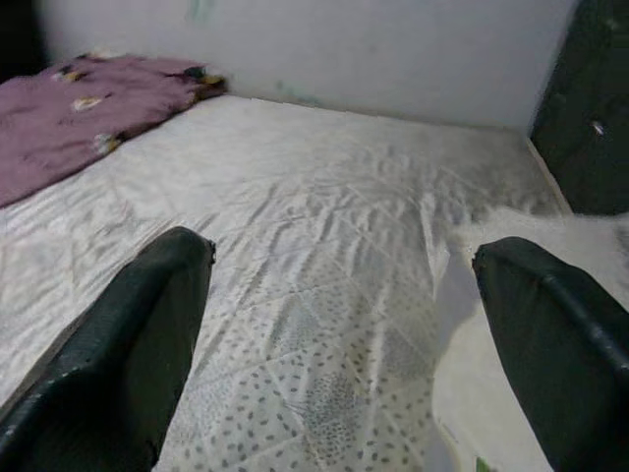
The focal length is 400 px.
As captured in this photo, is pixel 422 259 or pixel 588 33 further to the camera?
pixel 588 33

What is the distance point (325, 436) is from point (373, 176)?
659mm

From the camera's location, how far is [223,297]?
60.9 cm

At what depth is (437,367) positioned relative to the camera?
1.426ft

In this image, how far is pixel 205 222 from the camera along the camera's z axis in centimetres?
77.2

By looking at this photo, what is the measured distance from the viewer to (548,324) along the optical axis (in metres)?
0.073

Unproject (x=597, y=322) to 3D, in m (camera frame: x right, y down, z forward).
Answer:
(0.045, 0.014, 0.065)

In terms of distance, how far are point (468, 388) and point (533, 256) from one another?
335mm

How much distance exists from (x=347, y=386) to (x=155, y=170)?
697 mm

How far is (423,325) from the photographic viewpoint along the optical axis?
0.590 m

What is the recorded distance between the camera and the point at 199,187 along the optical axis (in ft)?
2.908

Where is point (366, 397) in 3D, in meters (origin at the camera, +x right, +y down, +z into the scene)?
(0.060, 0.198, 0.485)

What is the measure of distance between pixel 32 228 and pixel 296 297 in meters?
0.504

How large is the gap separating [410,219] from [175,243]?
778 mm

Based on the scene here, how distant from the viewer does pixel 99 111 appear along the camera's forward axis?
116.7 centimetres

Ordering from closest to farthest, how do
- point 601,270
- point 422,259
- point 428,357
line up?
point 601,270
point 428,357
point 422,259

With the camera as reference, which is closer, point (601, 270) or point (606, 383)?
point (606, 383)

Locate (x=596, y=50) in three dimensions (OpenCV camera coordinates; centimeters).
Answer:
(62.9, -40.9, 91.6)

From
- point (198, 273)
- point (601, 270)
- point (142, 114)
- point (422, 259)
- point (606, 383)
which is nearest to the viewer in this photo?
point (606, 383)

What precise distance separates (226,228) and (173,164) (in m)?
0.319

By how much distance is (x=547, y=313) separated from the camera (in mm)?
73

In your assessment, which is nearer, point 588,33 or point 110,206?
point 110,206

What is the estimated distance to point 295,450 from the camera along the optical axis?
1.396 feet
